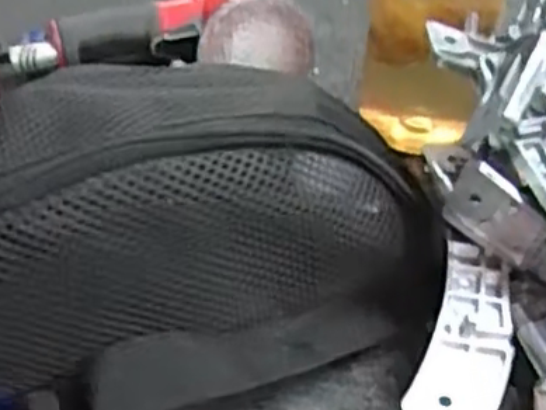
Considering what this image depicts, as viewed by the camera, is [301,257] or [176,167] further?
[301,257]

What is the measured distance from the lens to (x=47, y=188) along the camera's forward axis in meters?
0.31

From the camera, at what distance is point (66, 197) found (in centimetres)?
31.2

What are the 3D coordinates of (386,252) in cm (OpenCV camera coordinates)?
(4.9, 2.0, 38.8)

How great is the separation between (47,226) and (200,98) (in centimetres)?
8.4

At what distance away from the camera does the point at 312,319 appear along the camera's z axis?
38.5 centimetres

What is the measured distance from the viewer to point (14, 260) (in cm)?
32.0

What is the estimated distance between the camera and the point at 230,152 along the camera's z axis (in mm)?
337

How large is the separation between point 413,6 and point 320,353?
0.19m

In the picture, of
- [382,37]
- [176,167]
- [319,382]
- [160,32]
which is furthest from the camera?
[160,32]

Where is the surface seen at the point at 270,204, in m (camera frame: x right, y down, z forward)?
(-0.001, 0.000, 0.355)

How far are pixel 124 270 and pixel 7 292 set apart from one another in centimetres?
4.3

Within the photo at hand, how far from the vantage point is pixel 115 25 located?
550 millimetres

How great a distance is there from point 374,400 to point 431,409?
60 mm

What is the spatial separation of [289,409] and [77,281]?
0.318ft

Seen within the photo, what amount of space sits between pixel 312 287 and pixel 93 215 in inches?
4.29

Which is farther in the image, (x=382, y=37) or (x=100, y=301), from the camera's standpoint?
(x=382, y=37)

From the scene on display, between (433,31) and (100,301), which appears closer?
(100,301)

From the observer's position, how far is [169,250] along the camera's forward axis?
34.1 cm

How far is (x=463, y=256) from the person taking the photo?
36.2 centimetres

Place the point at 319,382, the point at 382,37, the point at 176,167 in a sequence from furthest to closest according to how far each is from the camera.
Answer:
the point at 382,37
the point at 319,382
the point at 176,167

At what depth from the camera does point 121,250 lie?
0.33 m

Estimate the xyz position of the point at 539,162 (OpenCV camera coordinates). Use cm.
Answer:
(10.3, -1.7, 34.5)
